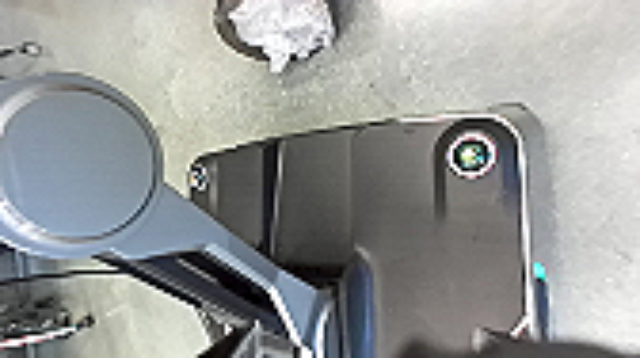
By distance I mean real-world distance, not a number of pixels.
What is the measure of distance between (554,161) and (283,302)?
523 millimetres

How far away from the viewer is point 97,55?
1.446 metres

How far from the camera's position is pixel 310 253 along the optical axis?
0.591 metres

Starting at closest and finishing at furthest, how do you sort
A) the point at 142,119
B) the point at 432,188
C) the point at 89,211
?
the point at 89,211 < the point at 142,119 < the point at 432,188

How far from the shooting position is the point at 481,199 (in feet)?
1.371

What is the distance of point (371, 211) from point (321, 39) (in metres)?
0.498

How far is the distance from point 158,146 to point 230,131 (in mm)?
785

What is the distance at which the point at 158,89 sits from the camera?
48.61 inches

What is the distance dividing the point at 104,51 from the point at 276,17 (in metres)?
1.040

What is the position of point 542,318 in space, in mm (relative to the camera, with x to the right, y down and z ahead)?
(276, 172, 425)

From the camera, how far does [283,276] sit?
440 mm

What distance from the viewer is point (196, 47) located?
3.612ft

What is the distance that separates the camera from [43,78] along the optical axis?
23.4 cm

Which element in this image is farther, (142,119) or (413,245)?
(413,245)

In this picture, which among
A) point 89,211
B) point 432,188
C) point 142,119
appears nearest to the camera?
point 89,211

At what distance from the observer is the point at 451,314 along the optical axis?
1.423 ft

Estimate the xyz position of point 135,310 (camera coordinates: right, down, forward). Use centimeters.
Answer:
(-80.8, 57.9, 151.1)

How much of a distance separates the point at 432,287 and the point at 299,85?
2.037 ft

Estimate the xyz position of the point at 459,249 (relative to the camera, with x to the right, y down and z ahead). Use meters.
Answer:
(0.175, 0.089, 0.432)

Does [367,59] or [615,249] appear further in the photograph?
[367,59]

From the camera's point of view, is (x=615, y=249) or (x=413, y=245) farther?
(x=615, y=249)

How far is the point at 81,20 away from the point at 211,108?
0.931 metres

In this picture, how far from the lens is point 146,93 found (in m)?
1.275
